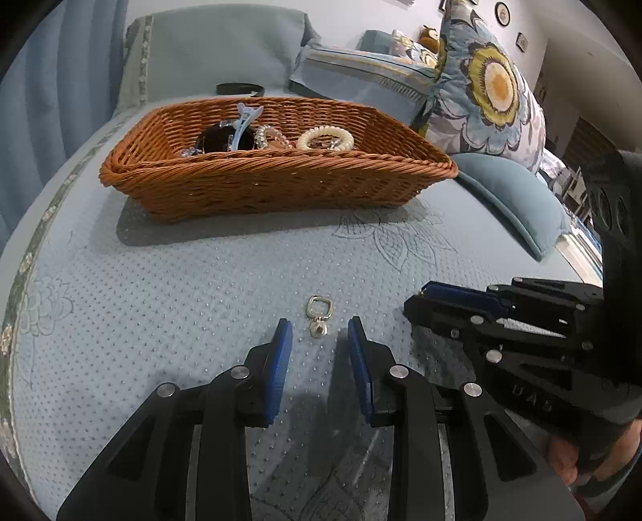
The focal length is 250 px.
In camera coordinates, point (254, 101) has a depth of 0.240 metres.
Point (255, 309) is at a depth of 0.132 metres.
Point (226, 398) sits 0.062 metres from the camera.
Checking point (430, 207) against point (301, 173), the one with less depth is point (301, 173).
From the camera's viewpoint, the farther of point (118, 221) and point (315, 123) is point (315, 123).
